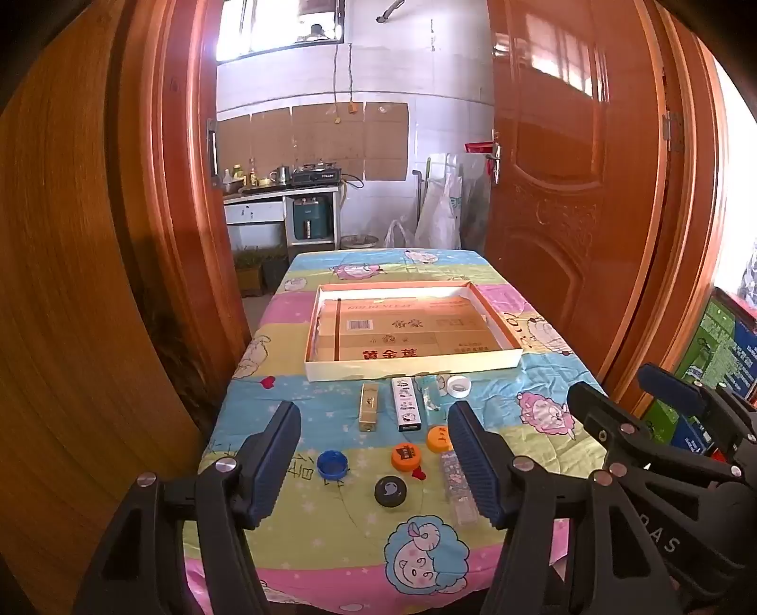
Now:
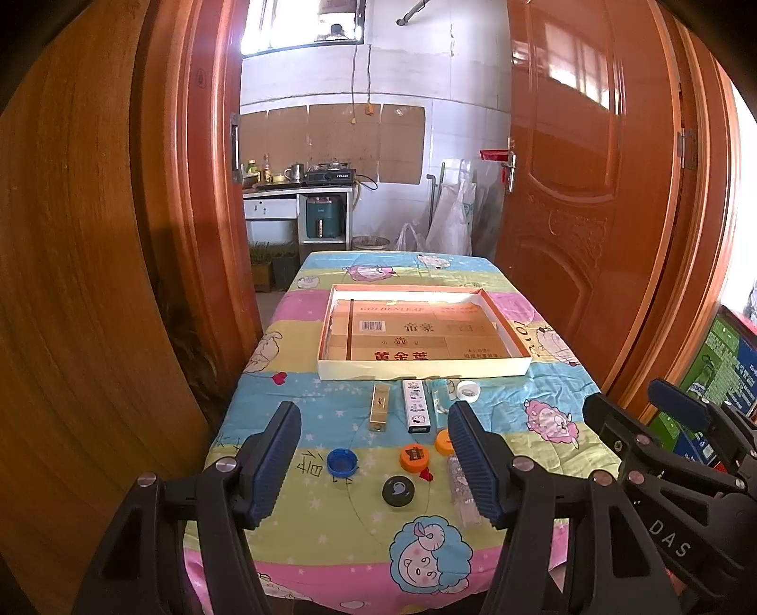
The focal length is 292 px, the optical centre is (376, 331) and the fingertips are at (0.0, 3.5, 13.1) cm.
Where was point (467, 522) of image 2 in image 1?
[463, 520]
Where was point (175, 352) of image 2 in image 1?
[162, 360]
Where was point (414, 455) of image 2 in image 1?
[405, 454]
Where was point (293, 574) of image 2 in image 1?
[289, 579]
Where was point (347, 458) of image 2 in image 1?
[338, 459]
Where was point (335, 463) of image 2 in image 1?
[326, 465]
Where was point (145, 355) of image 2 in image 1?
[132, 366]
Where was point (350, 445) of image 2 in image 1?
[341, 446]
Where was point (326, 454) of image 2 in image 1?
[316, 457]
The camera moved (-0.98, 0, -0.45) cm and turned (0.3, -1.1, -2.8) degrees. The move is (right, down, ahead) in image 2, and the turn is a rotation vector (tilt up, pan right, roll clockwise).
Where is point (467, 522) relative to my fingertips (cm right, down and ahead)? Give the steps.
Same point in image 1: (463, 520)
Lens distortion: too large to triangulate
Depth ≈ 20.4 cm
Right of the camera ≈ 8.0 cm
Down from the camera ≈ 16.6 cm
From the fingertips = (right, down, depth) − fingertips = (8.0, 16.6, 20.4) − (0.0, 3.5, 13.1) = (8.0, 13.1, 7.3) cm
Between the fingers? no
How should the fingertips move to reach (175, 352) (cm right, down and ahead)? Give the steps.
Same point in image 1: (162, 360)
Lens distortion: too large to triangulate
Depth ≈ 25.9 cm
Right of the camera ≈ -21.6 cm
Down from the camera ≈ 2.3 cm
From the fingertips = (right, down, depth) − fingertips = (-21.6, 2.3, 25.9) − (0.0, 3.5, 13.1) = (-21.6, -1.2, 12.8) cm
Between the fingers? no
